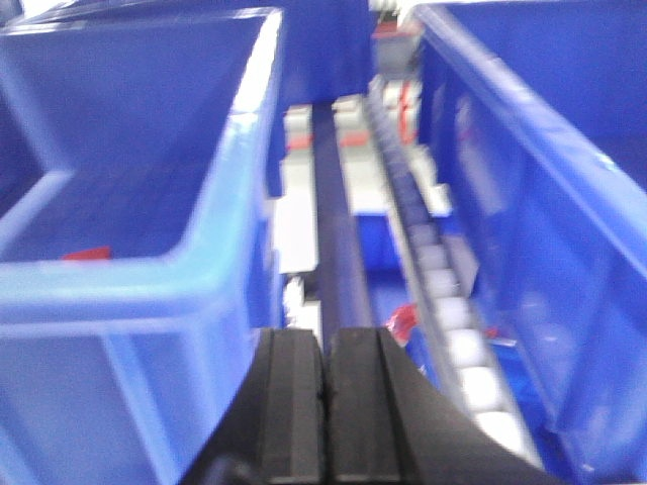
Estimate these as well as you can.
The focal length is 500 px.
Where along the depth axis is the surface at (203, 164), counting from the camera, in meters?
0.608
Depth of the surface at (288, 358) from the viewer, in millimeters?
99
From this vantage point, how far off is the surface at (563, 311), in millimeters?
281
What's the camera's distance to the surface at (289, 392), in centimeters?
8.8
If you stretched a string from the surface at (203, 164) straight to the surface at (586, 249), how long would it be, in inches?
18.2
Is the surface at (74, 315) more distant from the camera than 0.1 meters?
Yes.
